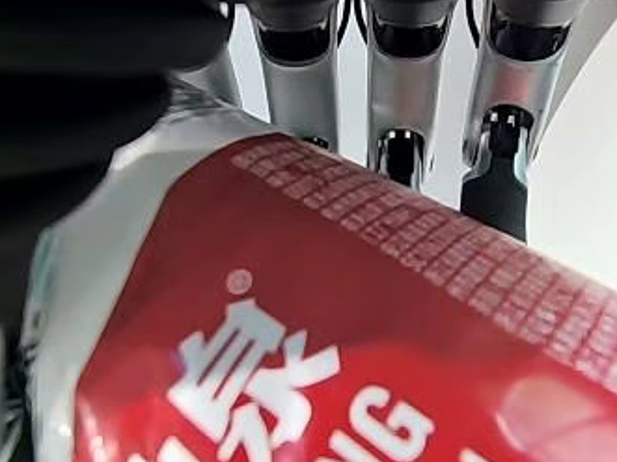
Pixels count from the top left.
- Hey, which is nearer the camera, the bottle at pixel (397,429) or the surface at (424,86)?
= bottle at pixel (397,429)
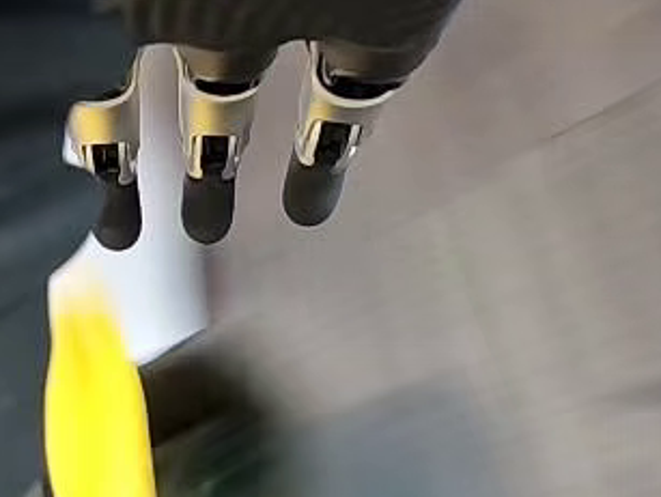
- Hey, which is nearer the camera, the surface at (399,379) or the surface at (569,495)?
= surface at (569,495)
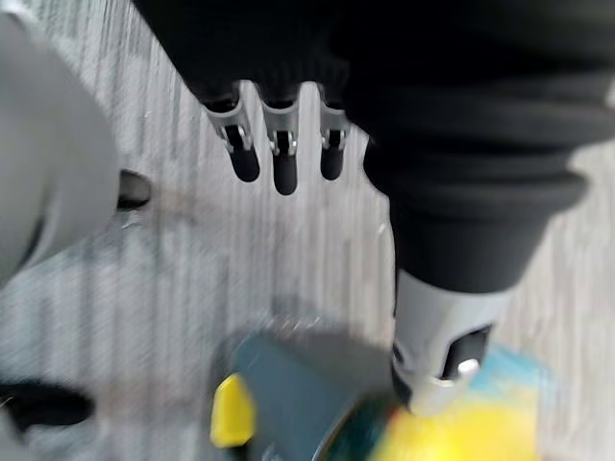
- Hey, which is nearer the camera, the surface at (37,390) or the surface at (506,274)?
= surface at (506,274)
